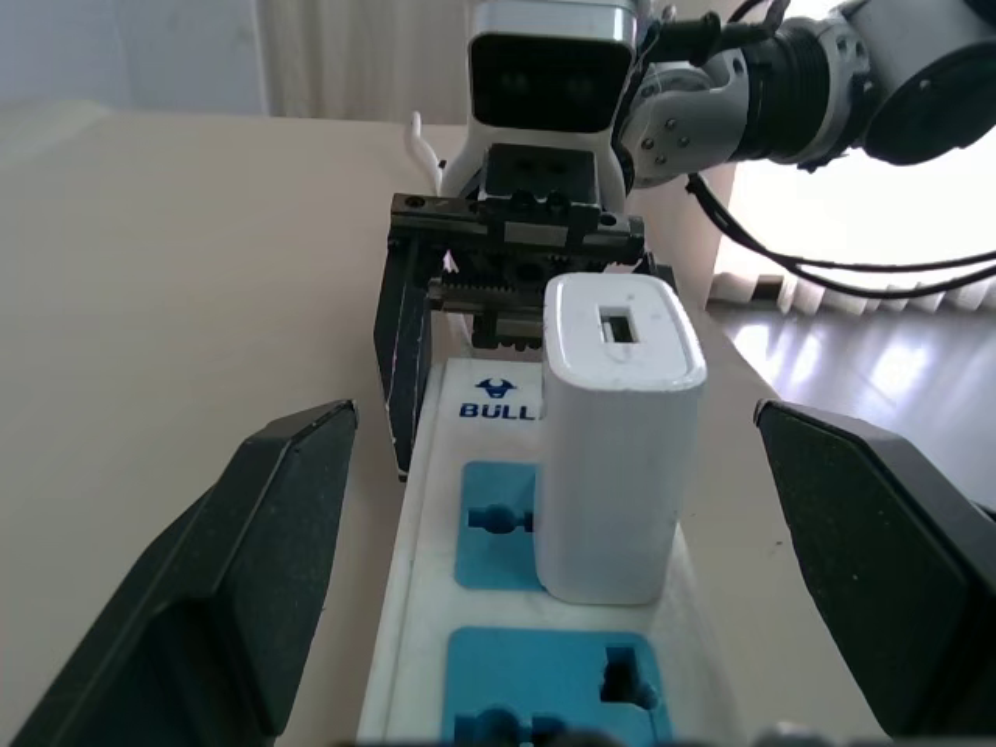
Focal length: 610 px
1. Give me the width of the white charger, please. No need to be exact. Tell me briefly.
23 millimeters or so.
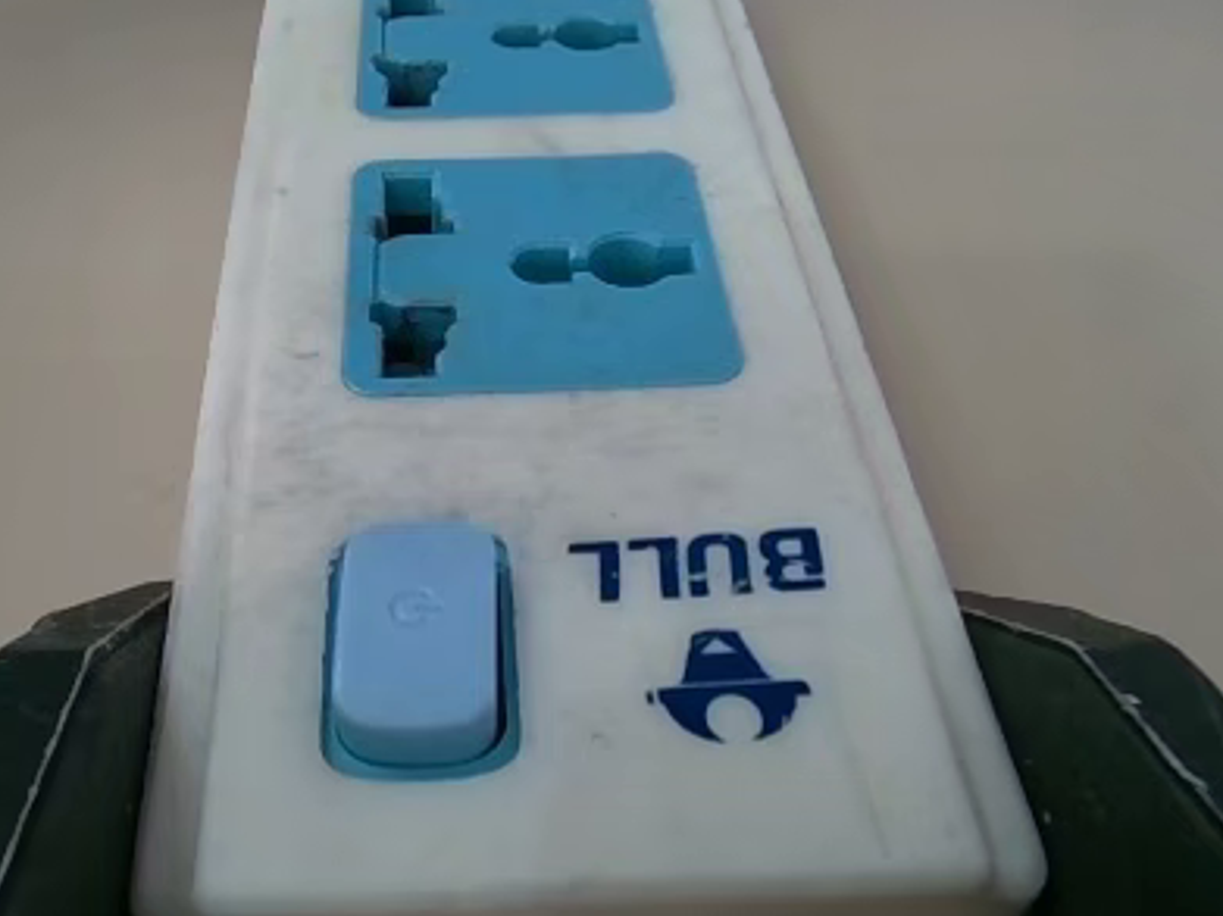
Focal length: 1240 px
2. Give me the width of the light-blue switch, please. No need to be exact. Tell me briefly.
12 millimeters or so.
